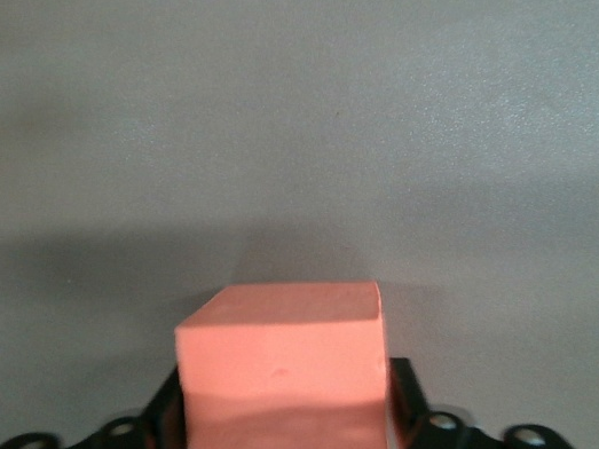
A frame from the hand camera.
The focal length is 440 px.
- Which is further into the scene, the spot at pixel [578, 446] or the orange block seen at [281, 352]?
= spot at pixel [578, 446]
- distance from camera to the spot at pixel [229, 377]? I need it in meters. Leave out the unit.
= 0.127
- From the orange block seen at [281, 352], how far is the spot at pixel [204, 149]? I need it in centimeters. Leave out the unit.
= 9.5
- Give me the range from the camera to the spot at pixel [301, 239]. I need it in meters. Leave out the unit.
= 0.184
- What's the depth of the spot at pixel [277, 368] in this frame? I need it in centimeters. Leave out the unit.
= 12.5
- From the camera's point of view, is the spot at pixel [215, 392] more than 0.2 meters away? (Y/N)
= N
